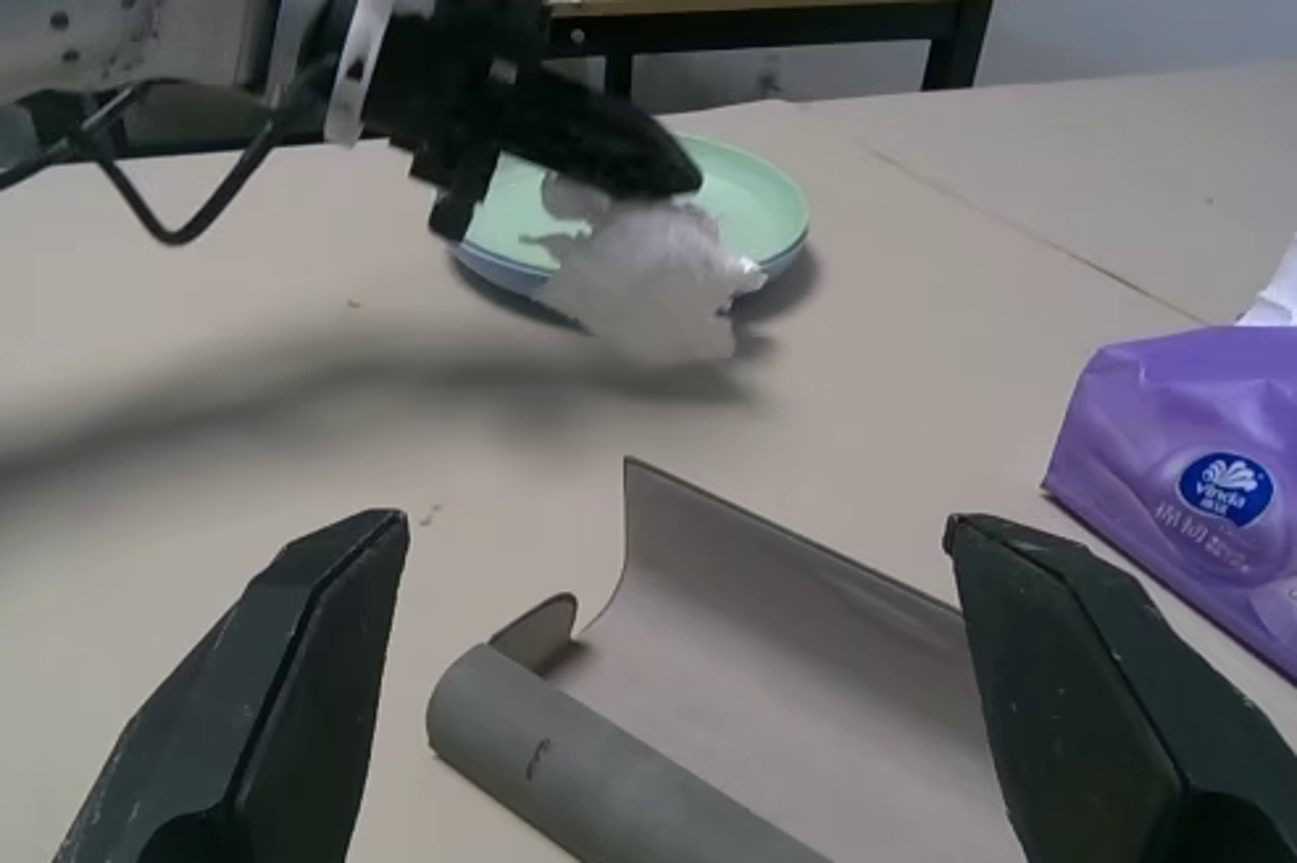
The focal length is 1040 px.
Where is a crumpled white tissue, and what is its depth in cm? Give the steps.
Position in the image: (653, 280)
Edge pixels: (628, 359), (657, 201)
Size in the image = √((657 − 628)² + (359 − 201)²) = 161 px
Physical size ≈ 6.4 cm
Distance from the camera = focal length × physical size ÷ size in the image = 1040 × 6.4 ÷ 161 = 41.3 cm
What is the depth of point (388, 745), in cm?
26.5
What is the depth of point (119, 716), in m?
0.267
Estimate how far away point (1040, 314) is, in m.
0.503
